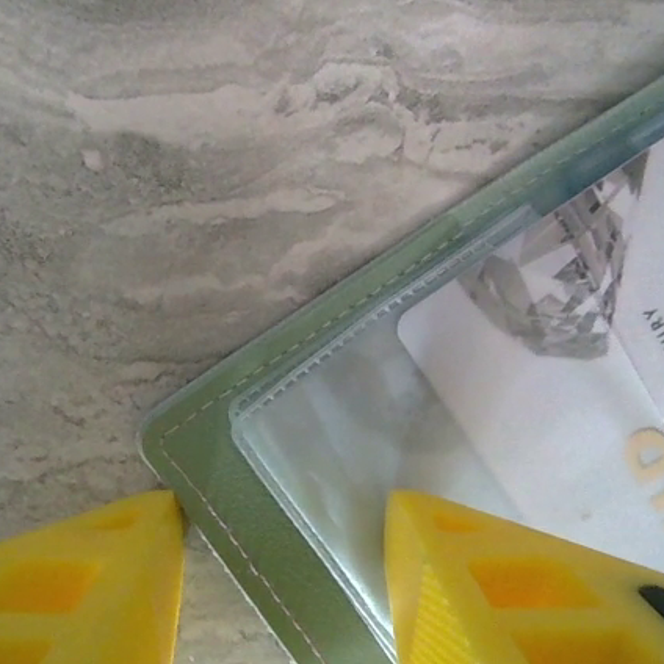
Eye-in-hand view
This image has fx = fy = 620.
[request] Sharing only one half of the picture, left or right, which half would mostly leave out the white credit card at <597, 356>?
[reply] left
[request] A puck slides from the white credit card at <597, 356> horizontally toward the left border of the image. Will it go over the image's central vertical line?
[reply] yes
[request] If the hand sits mid-frame, which side of it, right or left, has more room to spare because of the card holder at <547, 364>?
[reply] left
